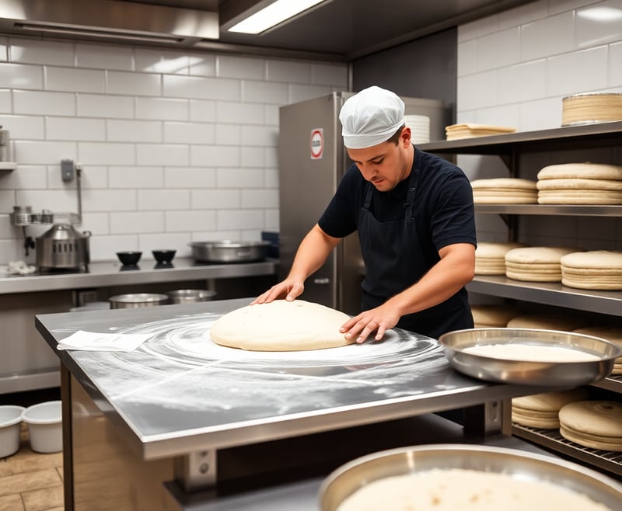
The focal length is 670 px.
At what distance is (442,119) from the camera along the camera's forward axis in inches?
159

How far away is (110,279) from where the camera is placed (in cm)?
383

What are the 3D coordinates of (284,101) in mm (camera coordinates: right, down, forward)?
(-191, -1129, 4906)

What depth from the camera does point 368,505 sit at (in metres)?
0.94

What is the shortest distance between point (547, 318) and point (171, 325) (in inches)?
72.4

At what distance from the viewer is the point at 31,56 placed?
408 cm

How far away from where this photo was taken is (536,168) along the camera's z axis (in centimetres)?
347

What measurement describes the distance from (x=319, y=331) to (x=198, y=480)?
63 centimetres

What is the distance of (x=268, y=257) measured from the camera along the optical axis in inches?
184

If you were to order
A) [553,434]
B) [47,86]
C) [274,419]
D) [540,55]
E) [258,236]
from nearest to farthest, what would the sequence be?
[274,419], [553,434], [540,55], [47,86], [258,236]

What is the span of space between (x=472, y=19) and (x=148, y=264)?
2.47 meters

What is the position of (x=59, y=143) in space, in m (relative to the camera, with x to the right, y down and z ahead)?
(-1.58, -0.70, 4.20)

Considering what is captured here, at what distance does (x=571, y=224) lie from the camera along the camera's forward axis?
10.9ft

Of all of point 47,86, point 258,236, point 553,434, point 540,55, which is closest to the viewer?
point 553,434

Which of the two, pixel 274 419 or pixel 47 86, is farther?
pixel 47 86

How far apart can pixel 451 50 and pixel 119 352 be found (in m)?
3.12

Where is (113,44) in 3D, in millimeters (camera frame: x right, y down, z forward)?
(-1269, -1359, 4316)

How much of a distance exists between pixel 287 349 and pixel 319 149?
2413mm

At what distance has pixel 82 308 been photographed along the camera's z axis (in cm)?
376

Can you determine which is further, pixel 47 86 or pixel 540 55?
pixel 47 86

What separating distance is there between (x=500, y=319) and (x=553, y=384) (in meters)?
2.02

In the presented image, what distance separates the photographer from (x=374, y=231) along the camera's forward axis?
2344mm

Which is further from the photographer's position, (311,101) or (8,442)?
(311,101)
